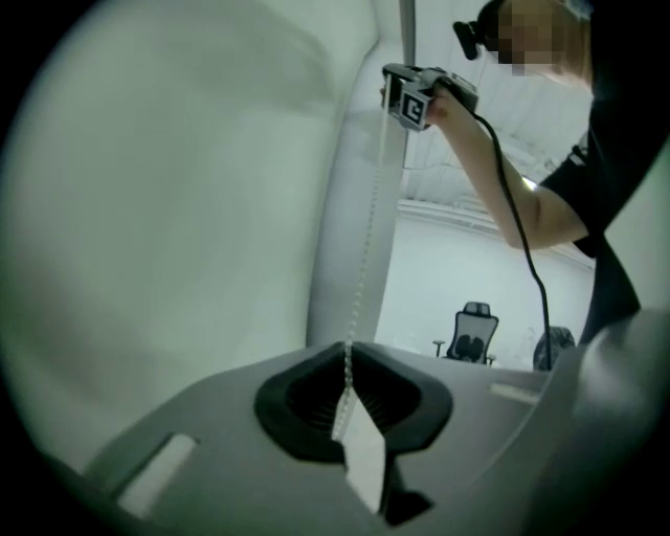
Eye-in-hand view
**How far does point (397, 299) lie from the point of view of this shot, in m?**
2.09

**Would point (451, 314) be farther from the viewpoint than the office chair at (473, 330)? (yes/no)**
Yes.

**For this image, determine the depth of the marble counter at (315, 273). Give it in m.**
Marble counter not found.

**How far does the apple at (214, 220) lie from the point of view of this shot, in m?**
Not in frame.

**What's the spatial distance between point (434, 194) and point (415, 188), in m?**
0.33

